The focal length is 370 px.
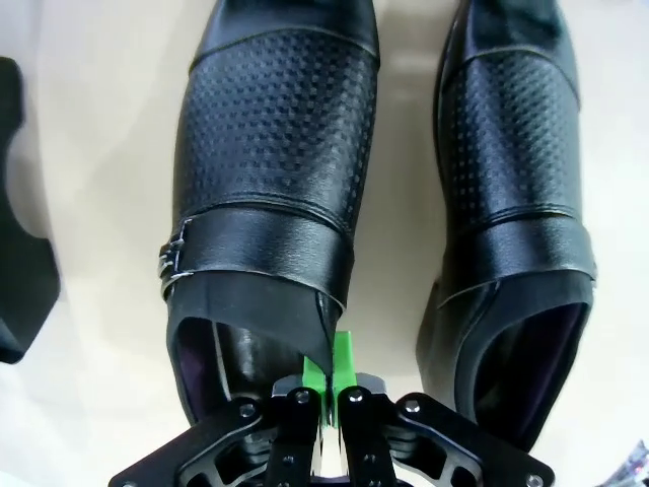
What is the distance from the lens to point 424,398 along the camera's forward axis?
3.98 inches

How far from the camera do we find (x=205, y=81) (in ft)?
0.433

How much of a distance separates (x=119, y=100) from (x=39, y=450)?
1.375 feet

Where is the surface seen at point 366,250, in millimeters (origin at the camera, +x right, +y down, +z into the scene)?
(24, -1, 209)

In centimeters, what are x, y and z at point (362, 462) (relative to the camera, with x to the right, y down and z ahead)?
(0.9, 5.1, 7.8)

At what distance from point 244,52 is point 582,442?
492mm

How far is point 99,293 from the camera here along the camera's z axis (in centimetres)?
21.5

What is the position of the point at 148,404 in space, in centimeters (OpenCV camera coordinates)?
(-14.1, 12.3, 25.4)

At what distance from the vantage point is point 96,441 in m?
0.279

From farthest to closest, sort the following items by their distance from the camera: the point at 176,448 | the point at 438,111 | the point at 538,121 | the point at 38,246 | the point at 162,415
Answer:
the point at 162,415, the point at 38,246, the point at 438,111, the point at 538,121, the point at 176,448

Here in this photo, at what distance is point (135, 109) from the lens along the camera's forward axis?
172 mm

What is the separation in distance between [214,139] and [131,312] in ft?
0.504

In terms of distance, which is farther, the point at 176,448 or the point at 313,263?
the point at 313,263

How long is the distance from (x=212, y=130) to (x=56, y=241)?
159 millimetres

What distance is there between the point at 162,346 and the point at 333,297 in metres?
0.165

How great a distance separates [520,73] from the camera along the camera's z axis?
5.33 inches

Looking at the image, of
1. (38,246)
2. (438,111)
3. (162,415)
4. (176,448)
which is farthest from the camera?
(162,415)

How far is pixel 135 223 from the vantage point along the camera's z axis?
0.647 ft

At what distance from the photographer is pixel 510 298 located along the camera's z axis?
127 mm

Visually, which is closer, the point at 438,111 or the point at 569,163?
the point at 569,163

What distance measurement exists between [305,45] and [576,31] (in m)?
0.172

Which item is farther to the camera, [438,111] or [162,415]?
[162,415]

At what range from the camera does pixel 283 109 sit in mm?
124
